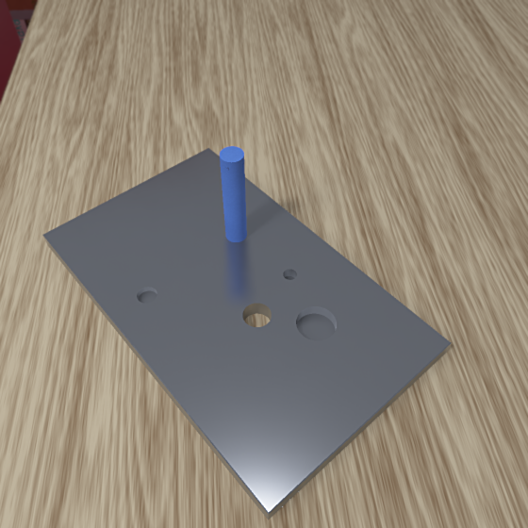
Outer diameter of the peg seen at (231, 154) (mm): 12 mm
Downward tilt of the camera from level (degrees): 51°
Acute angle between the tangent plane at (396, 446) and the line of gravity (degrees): 90°
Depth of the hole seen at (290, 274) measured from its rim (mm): 7 mm
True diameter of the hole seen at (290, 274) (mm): 8 mm
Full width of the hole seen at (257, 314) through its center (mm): 15 mm
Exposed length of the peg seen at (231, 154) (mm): 60 mm
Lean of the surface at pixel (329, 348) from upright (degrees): 90°
